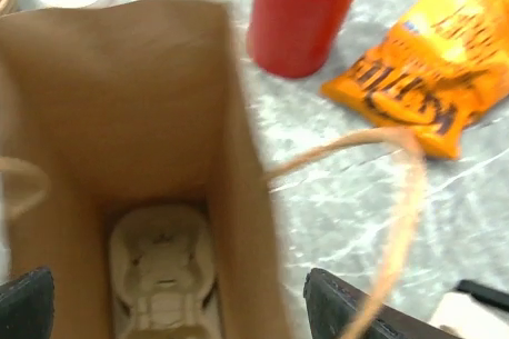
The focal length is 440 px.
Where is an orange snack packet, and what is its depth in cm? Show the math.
Position in the image: (437, 43)
Edges: (402, 16), (486, 110)
Apparent span = √((486 − 402)² + (110 − 16)²) = 126 px
Real span ≈ 15.2 cm
Distance from the camera = focal length × real span ÷ apparent span = 440 × 15.2 ÷ 126 = 53.1 cm
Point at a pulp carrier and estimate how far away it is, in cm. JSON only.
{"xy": [165, 327], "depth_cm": 43.4}
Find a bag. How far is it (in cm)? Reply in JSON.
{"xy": [153, 105], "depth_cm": 27.7}
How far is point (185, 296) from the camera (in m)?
0.445
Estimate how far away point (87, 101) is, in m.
0.262
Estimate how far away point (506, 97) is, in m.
0.522
